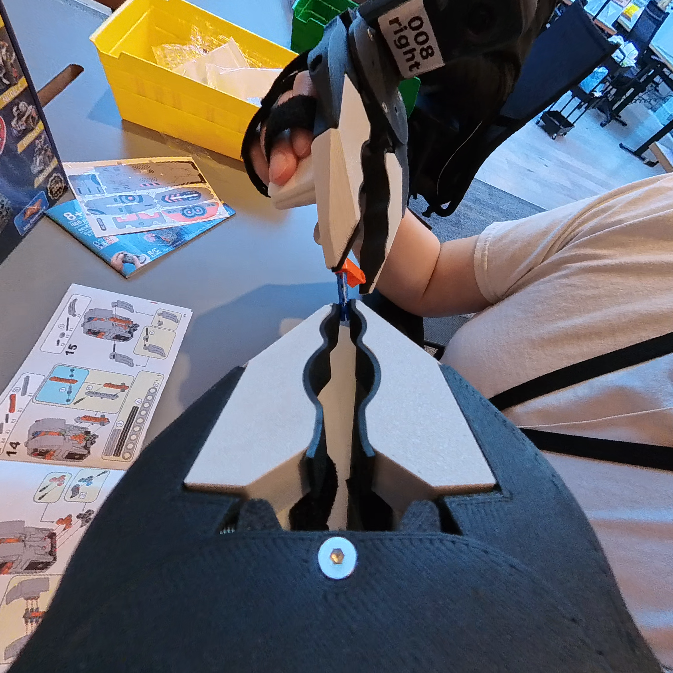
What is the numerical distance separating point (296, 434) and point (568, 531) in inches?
2.17

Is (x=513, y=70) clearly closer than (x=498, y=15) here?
No

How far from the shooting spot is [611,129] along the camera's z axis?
13.229 feet

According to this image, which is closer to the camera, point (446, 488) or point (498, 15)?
point (446, 488)

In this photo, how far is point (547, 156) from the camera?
2932 millimetres

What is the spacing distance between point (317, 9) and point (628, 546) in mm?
1069

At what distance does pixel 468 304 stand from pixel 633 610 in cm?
30.9

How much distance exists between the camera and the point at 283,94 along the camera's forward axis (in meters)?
0.188

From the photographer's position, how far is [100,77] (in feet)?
1.729

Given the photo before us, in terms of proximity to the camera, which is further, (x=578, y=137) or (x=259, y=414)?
(x=578, y=137)

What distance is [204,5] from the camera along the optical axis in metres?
0.708

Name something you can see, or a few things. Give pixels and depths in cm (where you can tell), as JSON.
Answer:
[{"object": "sticker sheet", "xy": [146, 196], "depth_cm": 45.2}, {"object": "yellow bin", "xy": [179, 88], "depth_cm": 45.1}, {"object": "small blue pin", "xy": [342, 293]}, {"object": "green bin", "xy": [316, 9], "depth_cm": 74.0}]

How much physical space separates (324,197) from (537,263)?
0.293 metres

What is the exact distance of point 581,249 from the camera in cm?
30.4

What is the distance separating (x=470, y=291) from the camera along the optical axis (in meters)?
0.405

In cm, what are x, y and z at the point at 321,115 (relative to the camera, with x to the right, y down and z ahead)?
(-0.7, -10.8, 15.7)

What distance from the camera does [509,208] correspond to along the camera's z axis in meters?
2.249

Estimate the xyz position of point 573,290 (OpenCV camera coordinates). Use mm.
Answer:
(224, -43, 295)
